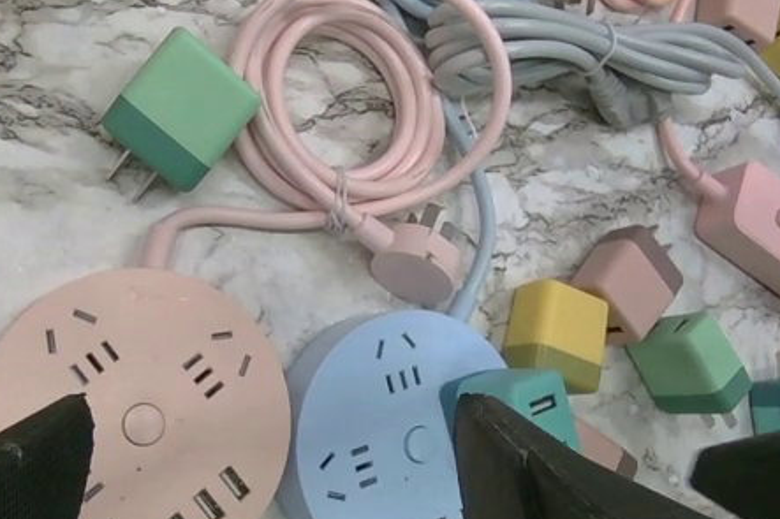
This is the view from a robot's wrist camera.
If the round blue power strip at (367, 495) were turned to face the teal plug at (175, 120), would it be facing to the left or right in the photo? left
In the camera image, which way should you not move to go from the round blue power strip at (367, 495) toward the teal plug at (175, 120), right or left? right
